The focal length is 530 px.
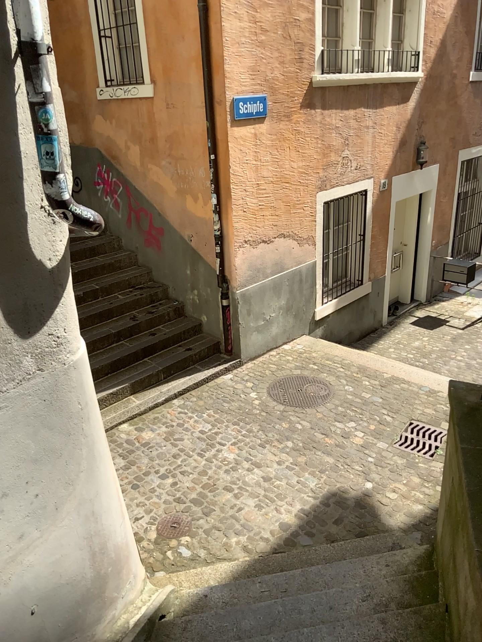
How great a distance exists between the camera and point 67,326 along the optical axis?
2.01 metres

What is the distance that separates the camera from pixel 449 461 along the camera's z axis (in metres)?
2.79

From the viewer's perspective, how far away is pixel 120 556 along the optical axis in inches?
102

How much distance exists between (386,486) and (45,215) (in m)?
3.62

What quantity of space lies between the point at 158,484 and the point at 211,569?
3.72 feet

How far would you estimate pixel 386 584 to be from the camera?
2910 mm

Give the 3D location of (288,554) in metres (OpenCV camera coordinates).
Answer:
(0.31, 1.55, 3.51)

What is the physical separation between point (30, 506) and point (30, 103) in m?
1.39

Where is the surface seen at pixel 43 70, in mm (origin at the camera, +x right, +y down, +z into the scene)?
(-581, -726, 1552)

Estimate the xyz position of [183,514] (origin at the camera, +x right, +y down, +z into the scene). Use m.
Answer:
(-0.45, 1.48, 4.05)

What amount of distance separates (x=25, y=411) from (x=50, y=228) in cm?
64

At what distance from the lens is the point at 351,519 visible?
3.91 metres

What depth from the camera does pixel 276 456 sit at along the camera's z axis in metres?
4.86

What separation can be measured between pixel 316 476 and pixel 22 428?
3152 mm

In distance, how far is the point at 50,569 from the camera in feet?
6.84

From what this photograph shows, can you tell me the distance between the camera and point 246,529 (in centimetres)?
388

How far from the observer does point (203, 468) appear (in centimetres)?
466

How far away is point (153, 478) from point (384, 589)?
224cm
